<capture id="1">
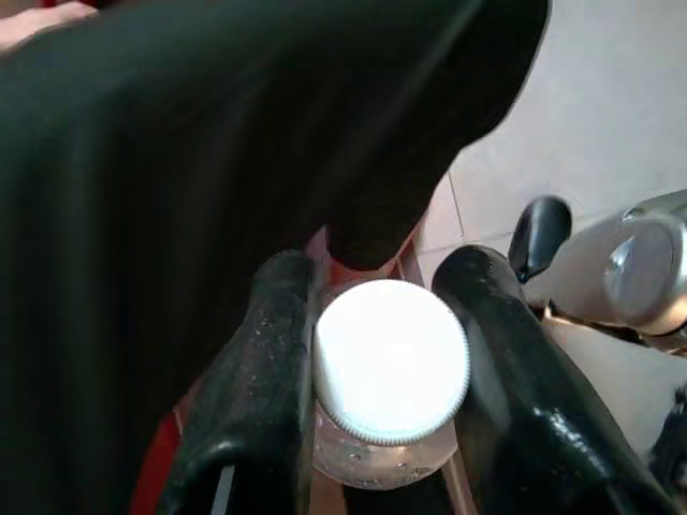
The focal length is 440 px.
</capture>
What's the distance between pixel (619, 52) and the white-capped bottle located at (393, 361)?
I'd say 73.8 cm.
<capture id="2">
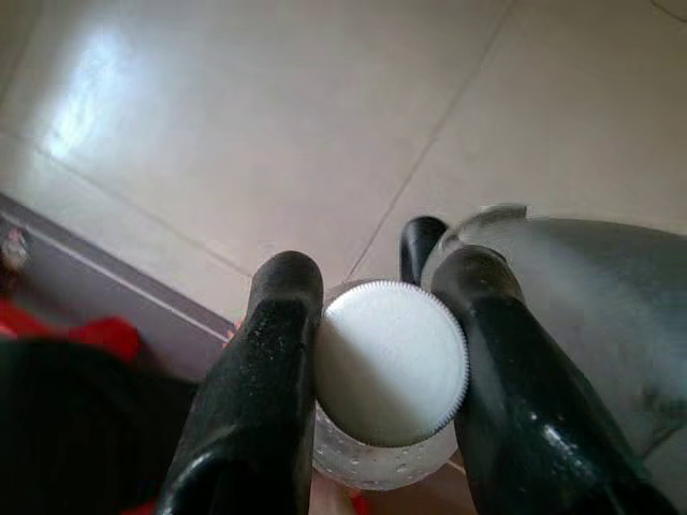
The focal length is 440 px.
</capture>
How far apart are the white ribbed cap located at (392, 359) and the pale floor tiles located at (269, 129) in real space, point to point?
They're about 58.6 cm apart.
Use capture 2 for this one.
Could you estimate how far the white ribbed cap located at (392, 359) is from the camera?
Roughly 7.4 cm from the viewpoint.
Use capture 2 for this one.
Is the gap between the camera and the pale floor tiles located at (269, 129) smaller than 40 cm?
No
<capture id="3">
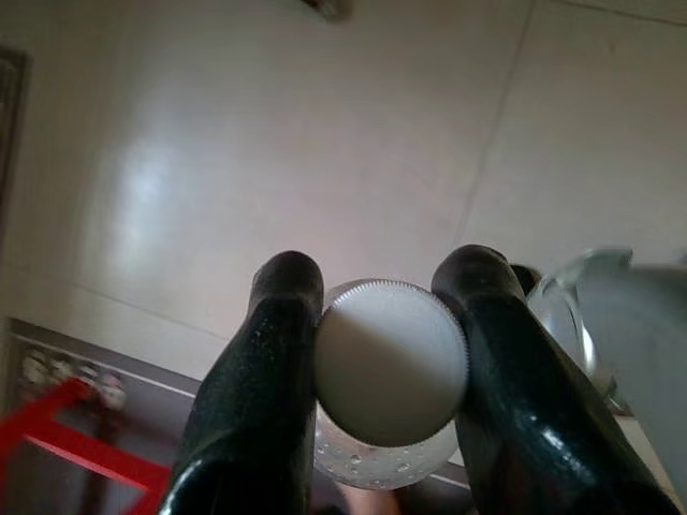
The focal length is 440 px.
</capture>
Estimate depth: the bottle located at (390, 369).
7.2 cm or so.
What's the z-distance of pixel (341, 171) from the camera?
It's about 61.3 cm away.
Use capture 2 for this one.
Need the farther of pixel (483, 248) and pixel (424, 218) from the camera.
Probably pixel (424, 218).
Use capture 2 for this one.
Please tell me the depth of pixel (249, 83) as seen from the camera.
About 60.7 cm from the camera.
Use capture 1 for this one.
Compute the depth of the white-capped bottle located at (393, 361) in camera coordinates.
Somewhere near 7.2 cm.
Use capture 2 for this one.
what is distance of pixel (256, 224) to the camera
Roughly 63.5 cm from the viewpoint.
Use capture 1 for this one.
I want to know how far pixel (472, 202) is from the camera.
Somewhere near 66.8 cm.
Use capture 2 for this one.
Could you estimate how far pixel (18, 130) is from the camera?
Somewhere near 65.7 cm.
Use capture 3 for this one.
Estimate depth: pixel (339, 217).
62.1 cm or so.
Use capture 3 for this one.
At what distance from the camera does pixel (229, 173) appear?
The depth is 65.4 cm.
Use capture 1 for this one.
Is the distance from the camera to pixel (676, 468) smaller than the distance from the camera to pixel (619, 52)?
Yes
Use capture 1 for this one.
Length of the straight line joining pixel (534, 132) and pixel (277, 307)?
Roughly 67.0 cm in a straight line.
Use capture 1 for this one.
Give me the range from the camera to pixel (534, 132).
About 64.3 cm.
